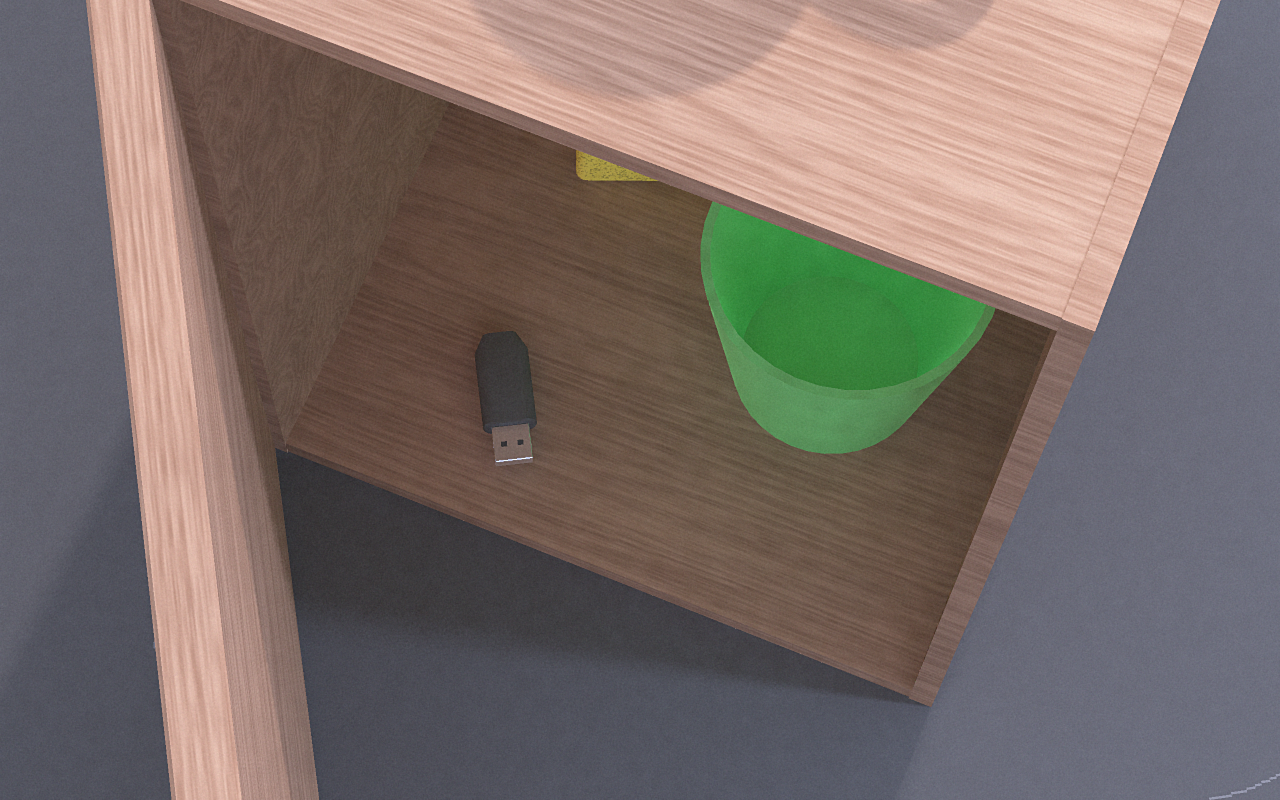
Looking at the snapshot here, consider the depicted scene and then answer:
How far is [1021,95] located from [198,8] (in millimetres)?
195

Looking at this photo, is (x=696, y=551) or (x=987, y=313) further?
(x=696, y=551)

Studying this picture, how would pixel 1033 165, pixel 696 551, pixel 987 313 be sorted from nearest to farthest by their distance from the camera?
1. pixel 1033 165
2. pixel 987 313
3. pixel 696 551

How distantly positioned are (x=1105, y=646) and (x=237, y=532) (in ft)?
1.114

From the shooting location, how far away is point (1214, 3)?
0.664 metres

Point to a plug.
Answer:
(506, 396)

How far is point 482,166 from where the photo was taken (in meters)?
0.980

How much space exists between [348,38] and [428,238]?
31.5cm

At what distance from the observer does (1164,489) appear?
3.125ft

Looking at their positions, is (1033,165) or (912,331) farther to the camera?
(912,331)

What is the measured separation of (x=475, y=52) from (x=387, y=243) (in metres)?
0.318

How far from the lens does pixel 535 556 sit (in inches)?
36.99

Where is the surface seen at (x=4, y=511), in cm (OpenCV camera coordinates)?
(-20.4, 3.6, 94.1)

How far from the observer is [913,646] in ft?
3.031

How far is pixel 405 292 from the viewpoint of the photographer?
0.963m

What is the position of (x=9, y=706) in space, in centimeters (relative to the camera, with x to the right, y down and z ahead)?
(-19.7, 9.6, 91.8)

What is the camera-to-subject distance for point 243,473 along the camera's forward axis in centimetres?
75.9

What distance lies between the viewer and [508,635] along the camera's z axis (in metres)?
0.930
